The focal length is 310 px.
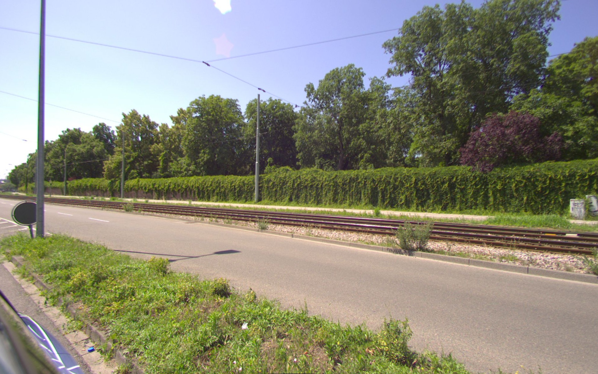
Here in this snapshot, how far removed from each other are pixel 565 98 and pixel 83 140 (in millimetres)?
85751

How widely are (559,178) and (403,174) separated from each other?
26.7 ft

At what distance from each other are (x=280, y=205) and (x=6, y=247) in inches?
827

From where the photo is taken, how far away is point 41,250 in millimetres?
6190

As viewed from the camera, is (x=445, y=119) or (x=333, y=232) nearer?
(x=333, y=232)

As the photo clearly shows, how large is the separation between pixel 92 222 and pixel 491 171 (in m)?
21.5

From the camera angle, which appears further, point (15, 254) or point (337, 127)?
point (337, 127)

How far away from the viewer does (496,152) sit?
18196mm

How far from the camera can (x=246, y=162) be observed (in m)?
40.6

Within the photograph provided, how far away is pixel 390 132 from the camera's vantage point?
87.3 feet

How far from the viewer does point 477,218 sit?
14809 millimetres

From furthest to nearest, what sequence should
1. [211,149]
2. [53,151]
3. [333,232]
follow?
[53,151], [211,149], [333,232]

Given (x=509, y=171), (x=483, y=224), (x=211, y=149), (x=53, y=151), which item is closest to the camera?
(x=483, y=224)

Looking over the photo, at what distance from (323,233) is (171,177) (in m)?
42.0

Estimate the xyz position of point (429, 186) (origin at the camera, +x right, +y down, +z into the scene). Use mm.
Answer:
(8794, 48, 20201)

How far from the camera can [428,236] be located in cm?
739

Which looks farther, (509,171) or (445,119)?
(445,119)

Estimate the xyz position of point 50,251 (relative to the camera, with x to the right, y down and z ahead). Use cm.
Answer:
(-511, 132, 651)

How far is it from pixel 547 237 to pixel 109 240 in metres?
14.2

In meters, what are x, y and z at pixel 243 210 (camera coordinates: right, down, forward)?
(-3.95, 1.85, 23.97)

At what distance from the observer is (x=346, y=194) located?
2403 centimetres

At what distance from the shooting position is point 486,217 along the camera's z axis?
1687 cm

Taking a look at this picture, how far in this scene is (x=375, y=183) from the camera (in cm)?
2257
